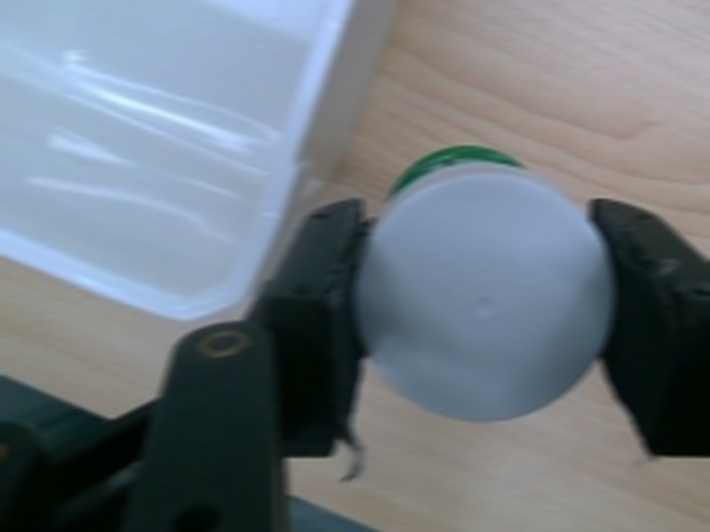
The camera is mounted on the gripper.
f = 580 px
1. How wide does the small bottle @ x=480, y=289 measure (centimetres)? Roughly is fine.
4 centimetres
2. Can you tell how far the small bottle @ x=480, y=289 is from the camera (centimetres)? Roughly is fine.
9 centimetres
